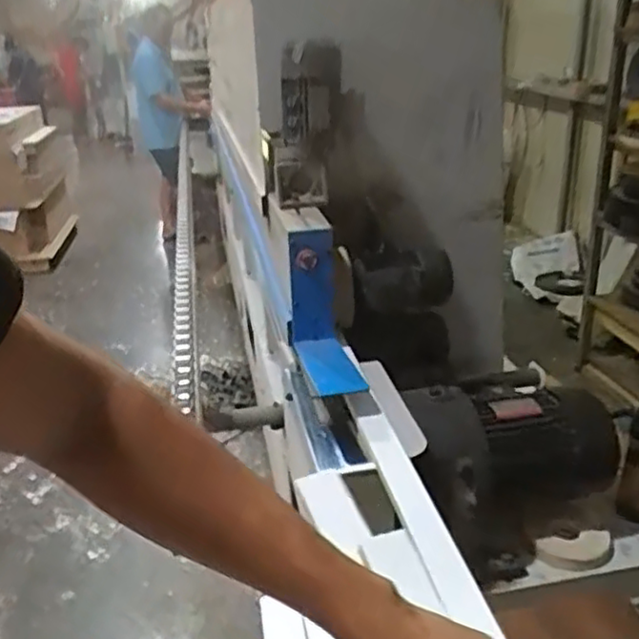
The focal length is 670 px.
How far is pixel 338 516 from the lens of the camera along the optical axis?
0.641 meters

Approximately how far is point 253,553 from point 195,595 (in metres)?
1.434

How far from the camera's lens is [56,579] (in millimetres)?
1870

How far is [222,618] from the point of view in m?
1.711

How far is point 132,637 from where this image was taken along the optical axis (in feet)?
5.587

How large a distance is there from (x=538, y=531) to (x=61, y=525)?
56.19 inches

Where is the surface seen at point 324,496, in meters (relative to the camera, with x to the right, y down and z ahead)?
(0.005, 0.173, 0.655)

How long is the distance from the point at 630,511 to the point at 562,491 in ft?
0.608

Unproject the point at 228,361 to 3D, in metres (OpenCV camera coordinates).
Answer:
(-0.388, 0.181, 2.849)

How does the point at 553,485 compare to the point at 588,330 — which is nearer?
the point at 553,485

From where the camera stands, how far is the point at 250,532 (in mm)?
467

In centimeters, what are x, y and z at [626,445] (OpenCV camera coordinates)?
(55.7, 22.9, 121.4)

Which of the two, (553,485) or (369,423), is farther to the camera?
(553,485)

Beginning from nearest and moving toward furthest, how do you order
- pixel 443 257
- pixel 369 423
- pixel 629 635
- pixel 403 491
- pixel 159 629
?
pixel 629 635
pixel 403 491
pixel 369 423
pixel 443 257
pixel 159 629

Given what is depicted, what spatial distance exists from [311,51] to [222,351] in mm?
1791

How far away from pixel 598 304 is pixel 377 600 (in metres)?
2.360

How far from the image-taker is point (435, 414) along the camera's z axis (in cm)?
107.6

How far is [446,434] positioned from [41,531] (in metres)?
1.472

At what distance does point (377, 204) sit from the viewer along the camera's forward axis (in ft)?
4.493

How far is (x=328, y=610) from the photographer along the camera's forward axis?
45.3 centimetres

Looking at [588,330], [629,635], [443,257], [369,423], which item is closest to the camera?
[629,635]

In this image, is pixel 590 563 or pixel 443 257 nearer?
pixel 590 563

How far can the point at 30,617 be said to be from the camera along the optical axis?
1.790 meters
